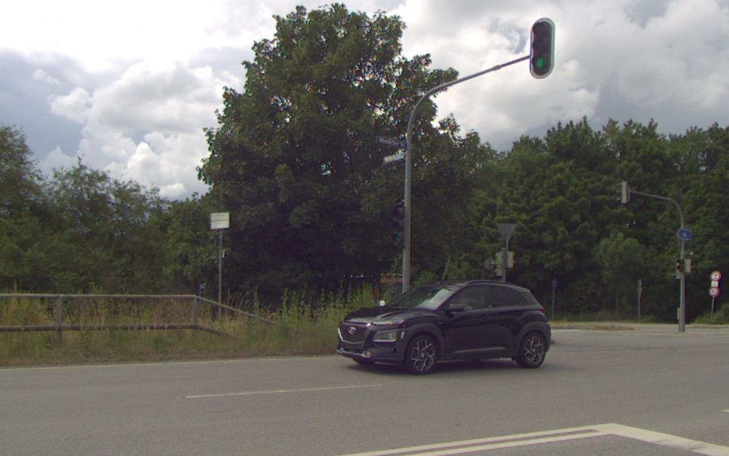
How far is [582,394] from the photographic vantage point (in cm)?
921

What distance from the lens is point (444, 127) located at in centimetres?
2276

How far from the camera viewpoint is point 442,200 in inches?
845

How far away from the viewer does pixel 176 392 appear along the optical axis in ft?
28.0

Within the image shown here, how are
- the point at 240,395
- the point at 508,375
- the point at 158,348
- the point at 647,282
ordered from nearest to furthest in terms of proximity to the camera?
the point at 240,395
the point at 508,375
the point at 158,348
the point at 647,282

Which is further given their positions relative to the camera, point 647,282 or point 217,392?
point 647,282

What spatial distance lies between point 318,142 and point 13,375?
12.6 m

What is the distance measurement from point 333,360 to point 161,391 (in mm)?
4354

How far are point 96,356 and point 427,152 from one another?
13.5 m

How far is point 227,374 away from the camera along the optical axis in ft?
32.8

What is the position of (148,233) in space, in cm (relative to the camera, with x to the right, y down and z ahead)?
(-714, 18, 2261)

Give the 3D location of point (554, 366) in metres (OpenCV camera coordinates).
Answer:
(3.26, 2.32, 12.31)

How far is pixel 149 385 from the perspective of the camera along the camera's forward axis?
892cm

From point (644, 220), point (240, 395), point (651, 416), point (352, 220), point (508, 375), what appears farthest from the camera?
point (644, 220)

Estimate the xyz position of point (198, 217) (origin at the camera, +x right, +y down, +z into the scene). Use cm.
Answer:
(-521, -32, 2155)

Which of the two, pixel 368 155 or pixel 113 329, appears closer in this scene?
pixel 113 329

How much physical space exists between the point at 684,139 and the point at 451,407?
60816 mm

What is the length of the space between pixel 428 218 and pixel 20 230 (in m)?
12.1

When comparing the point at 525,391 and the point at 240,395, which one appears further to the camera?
the point at 525,391

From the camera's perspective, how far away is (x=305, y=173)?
20.4 m

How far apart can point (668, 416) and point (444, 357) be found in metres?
5.55

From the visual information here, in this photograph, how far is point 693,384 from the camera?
10.5 meters

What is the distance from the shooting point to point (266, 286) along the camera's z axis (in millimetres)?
22401
